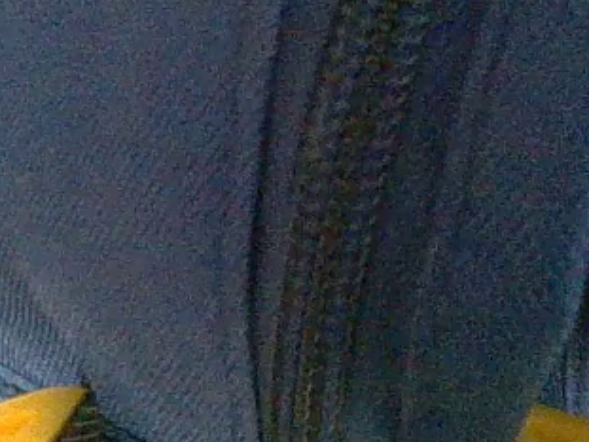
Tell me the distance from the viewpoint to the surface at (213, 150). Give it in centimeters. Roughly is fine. 7 cm
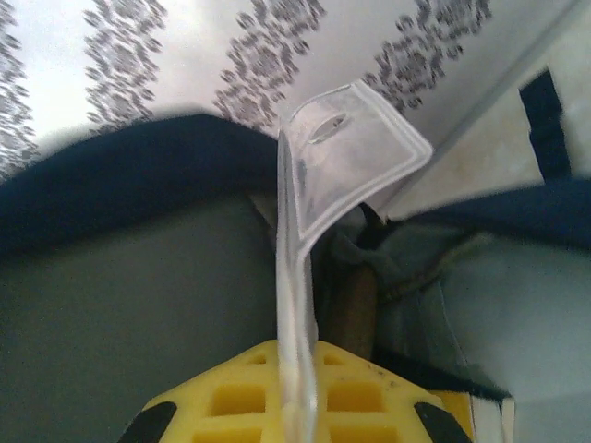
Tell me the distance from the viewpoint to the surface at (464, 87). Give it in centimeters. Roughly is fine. 36 cm
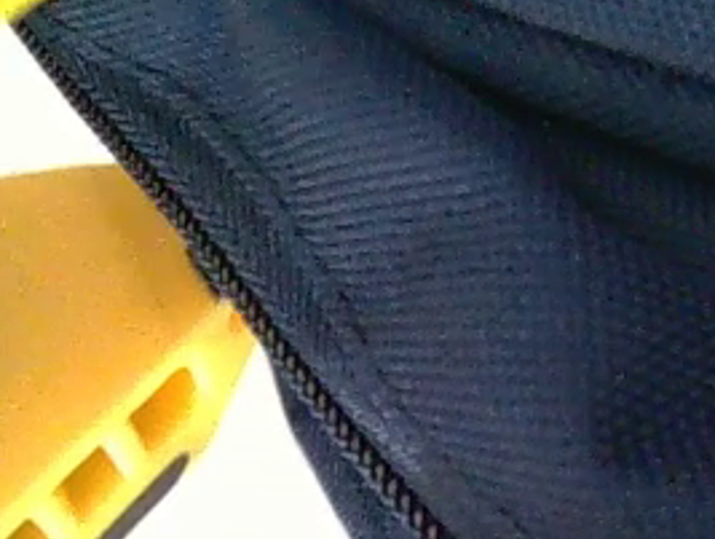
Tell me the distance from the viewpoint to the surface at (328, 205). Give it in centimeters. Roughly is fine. 10 cm
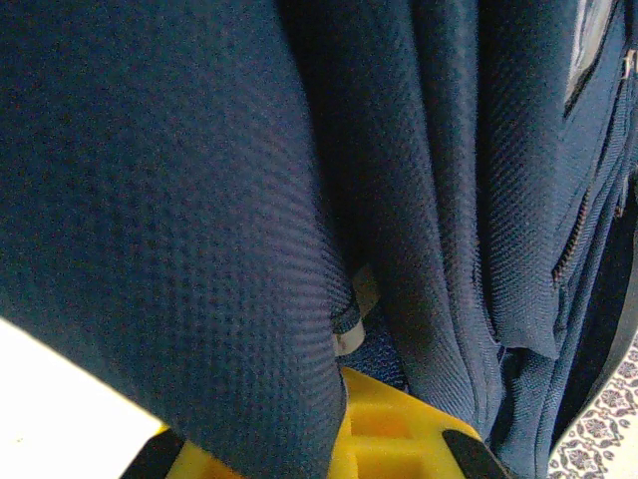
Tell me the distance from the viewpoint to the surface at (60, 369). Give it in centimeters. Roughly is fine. 15 cm
